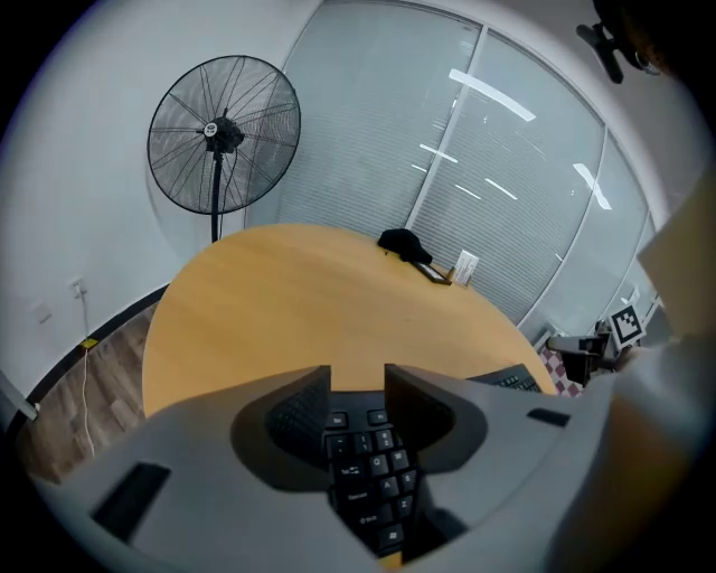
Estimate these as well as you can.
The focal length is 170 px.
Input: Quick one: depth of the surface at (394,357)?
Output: 0.220 meters
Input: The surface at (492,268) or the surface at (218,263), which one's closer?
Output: the surface at (218,263)
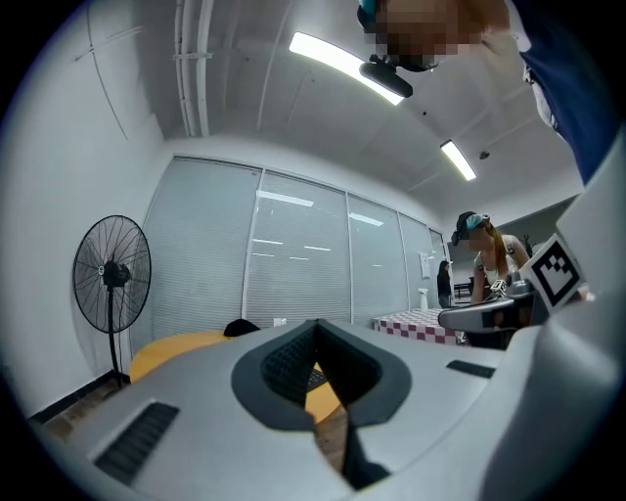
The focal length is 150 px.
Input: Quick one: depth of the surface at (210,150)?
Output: 1.293 meters
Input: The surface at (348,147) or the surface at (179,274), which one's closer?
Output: the surface at (179,274)
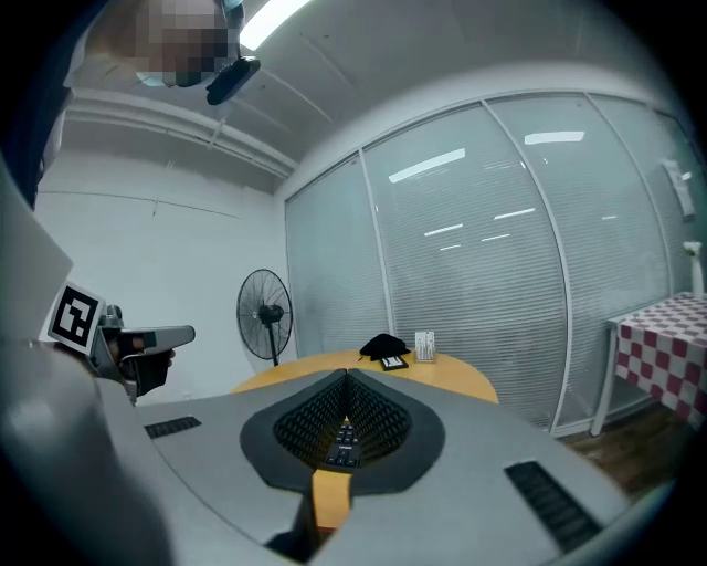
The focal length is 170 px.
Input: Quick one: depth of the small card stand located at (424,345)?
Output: 0.724 meters
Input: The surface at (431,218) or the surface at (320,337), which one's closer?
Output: the surface at (431,218)
